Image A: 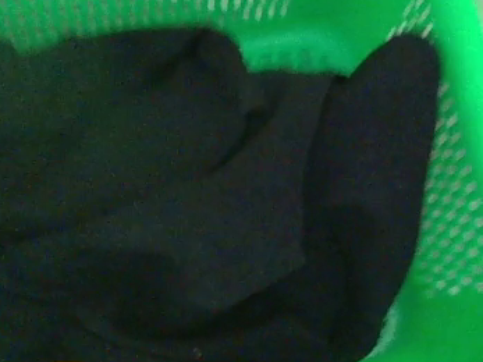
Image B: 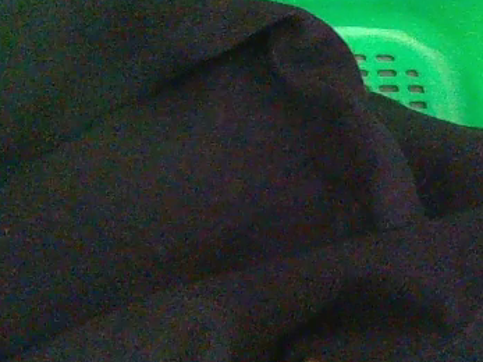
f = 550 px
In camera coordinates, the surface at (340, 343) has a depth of 3.4 inches.
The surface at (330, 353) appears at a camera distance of 3.3 inches.
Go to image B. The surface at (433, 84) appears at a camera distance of 7.8 inches.
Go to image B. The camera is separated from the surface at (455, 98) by 7.7 inches.
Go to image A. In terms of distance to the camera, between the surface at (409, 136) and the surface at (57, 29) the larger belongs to the surface at (57, 29).
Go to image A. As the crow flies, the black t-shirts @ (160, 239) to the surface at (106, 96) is 3.3 inches.
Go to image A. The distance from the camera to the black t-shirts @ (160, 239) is 7.8 inches.
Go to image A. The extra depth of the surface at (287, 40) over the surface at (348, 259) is 4.0 inches.
